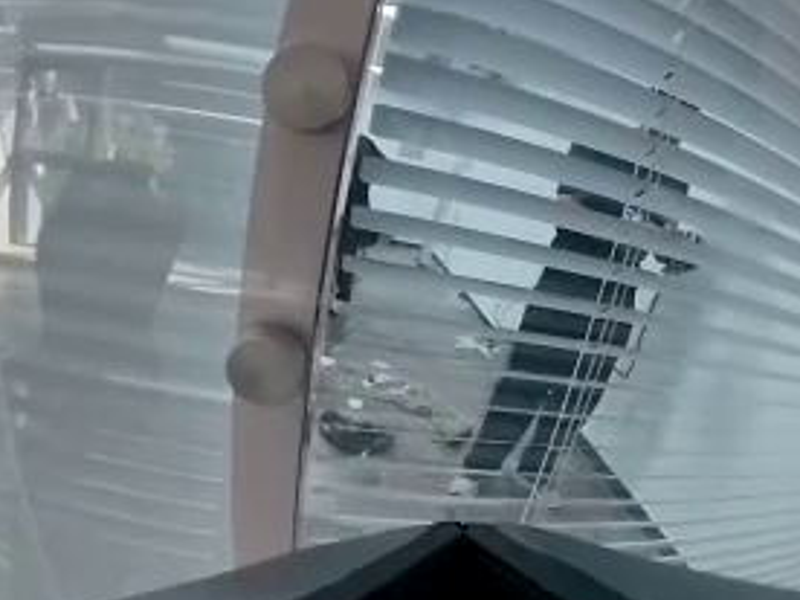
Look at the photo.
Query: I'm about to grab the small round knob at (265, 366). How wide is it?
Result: 1.3 in.
